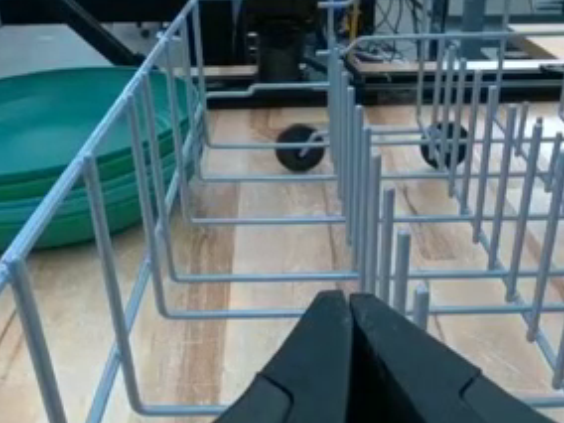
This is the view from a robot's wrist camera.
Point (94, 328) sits 365 millimeters from the camera.
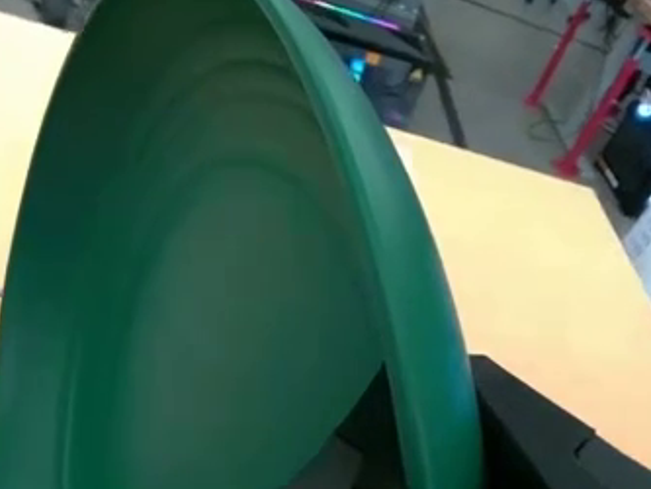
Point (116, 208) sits 228 millimeters from the camera.
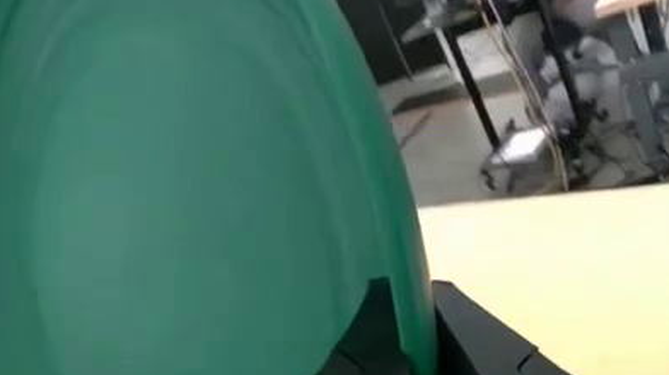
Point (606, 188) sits 2525 millimeters from the camera.
